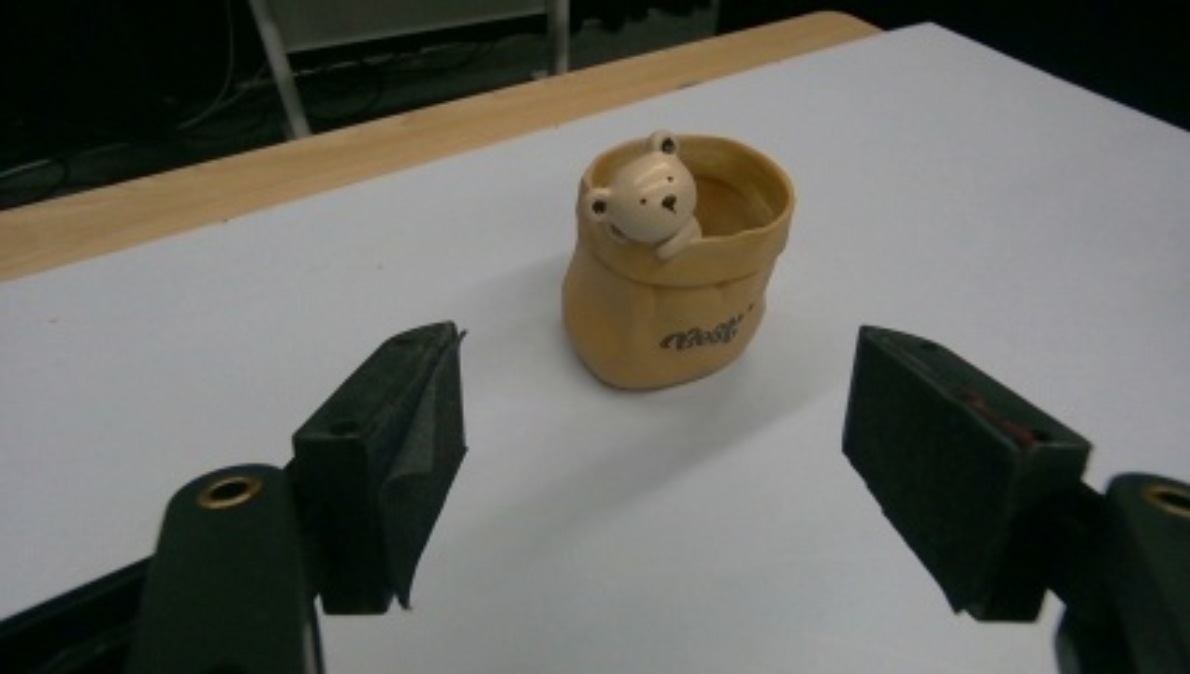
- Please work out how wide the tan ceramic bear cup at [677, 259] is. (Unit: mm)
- 74 millimetres, roughly.
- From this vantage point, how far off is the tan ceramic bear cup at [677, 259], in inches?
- Roughly 8.0 inches from the viewpoint.
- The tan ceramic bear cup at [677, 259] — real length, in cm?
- It's 10.4 centimetres long.
